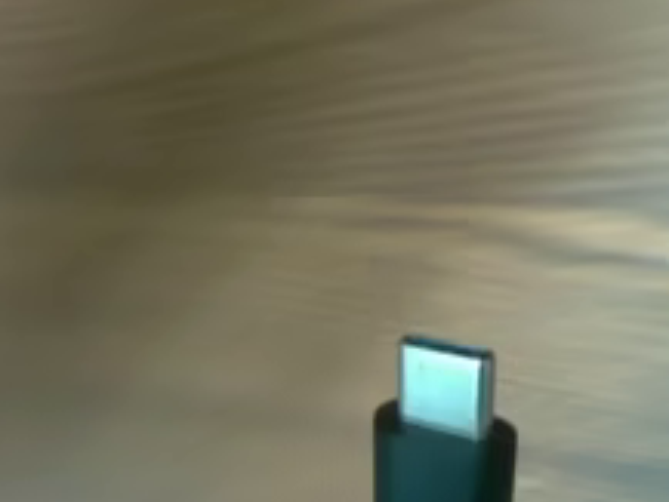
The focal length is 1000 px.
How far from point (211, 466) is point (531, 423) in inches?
5.24

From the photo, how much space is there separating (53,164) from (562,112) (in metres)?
0.222

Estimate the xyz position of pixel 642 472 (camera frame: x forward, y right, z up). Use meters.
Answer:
(0.291, 0.094, -0.067)

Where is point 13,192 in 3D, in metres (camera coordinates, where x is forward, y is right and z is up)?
(0.444, -0.133, 0.024)

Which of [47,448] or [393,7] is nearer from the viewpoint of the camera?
[393,7]

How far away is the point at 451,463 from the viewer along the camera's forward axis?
8.1 cm

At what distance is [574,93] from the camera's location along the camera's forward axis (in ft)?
1.004

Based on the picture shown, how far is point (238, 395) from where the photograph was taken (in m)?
0.376

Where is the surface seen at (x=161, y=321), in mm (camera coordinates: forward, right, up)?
(398, -65, -28)

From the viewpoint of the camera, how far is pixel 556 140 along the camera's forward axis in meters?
0.309

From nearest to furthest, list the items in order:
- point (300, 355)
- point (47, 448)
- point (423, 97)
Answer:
point (423, 97), point (300, 355), point (47, 448)

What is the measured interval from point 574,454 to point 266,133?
160 millimetres

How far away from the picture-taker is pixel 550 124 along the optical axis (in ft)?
1.018

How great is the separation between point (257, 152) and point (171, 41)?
0.198ft

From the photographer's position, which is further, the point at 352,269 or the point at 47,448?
the point at 47,448

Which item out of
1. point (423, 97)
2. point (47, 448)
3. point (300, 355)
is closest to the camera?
point (423, 97)

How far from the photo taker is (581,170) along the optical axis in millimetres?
304

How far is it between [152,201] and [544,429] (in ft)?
0.591

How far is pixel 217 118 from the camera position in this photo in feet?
1.261

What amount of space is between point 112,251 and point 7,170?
2.74 inches

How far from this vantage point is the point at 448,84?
330 millimetres

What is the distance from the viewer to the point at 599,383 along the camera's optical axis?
0.299 meters
